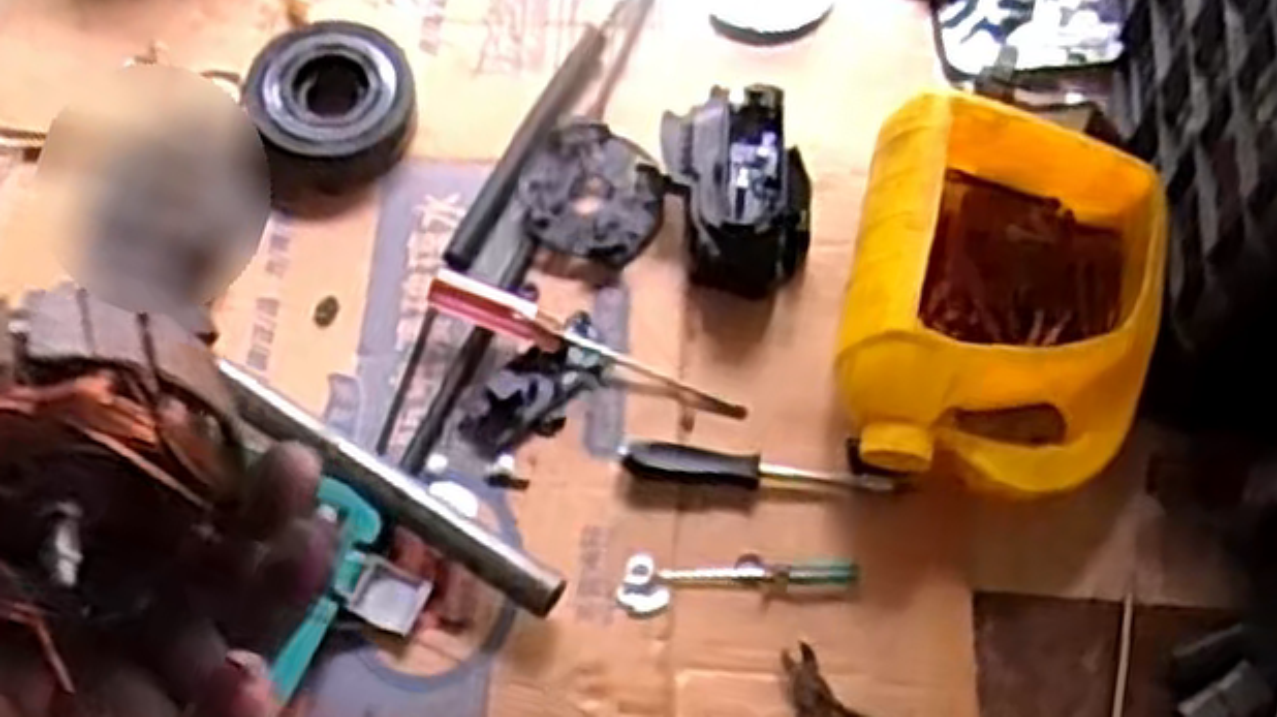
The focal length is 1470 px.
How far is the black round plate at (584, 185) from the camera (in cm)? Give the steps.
Edge pixels: (532, 161), (654, 238)
Real span across the line of sight ≈ 9.1 cm
Apparent span = √((654 - 532)² + (238 - 161)²) = 144 px
Depth = focal length · real span / apparent span = 1470 · 9.1 / 144 = 92.9 cm
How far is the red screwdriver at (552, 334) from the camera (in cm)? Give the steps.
Edge pixels: (430, 283), (747, 408)
Real span across the line of sight ≈ 20.1 cm
Apparent span = √((747 - 430)² + (408 - 283)²) = 341 px
Depth = focal length · real span / apparent span = 1470 · 20.1 / 341 = 86.6 cm
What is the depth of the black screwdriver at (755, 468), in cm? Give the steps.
Edge pixels: (620, 454), (891, 491)
Real span across the line of sight ≈ 15.6 cm
Apparent span = √((891 - 620)² + (491 - 454)²) = 274 px
Depth = focal length · real span / apparent span = 1470 · 15.6 / 274 = 83.7 cm
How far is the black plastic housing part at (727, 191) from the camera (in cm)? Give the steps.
Edge pixels: (714, 87), (765, 296)
Real span across the line of sight ≈ 13.2 cm
Apparent span = √((765 - 714)² + (296 - 87)²) = 215 px
Depth = focal length · real span / apparent span = 1470 · 13.2 / 215 = 90.3 cm
